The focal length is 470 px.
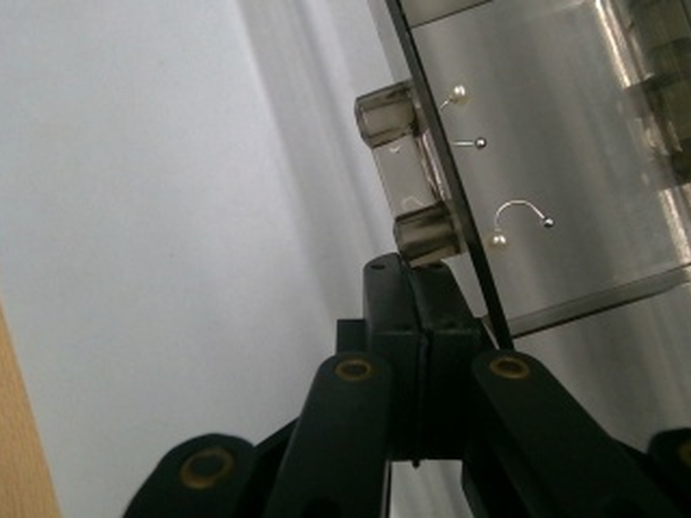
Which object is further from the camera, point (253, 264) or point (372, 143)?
point (253, 264)

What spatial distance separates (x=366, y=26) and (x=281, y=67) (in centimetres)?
2.8

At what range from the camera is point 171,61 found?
142mm

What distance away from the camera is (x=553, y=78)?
0.452 ft

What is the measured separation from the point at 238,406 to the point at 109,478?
4.2 cm

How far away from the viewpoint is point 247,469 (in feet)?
0.18

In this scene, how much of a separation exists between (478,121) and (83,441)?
0.486ft

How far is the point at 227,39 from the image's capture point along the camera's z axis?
5.57 inches

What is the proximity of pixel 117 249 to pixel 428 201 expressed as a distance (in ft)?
0.32

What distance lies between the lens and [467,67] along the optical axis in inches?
5.47

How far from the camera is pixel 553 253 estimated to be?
135mm

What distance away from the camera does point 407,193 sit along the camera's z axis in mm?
90

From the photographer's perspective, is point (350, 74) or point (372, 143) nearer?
point (372, 143)

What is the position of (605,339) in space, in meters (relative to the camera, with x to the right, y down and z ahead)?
(0.075, 0.023, 0.133)

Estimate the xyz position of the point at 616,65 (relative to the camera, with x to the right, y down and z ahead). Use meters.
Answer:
(0.081, -0.058, 0.137)

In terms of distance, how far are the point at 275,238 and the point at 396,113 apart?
0.06 meters

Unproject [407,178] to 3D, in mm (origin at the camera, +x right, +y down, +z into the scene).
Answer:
(12, -16, 91)

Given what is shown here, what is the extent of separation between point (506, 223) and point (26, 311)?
142 millimetres

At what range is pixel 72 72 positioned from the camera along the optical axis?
0.14 metres

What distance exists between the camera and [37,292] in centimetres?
13.9
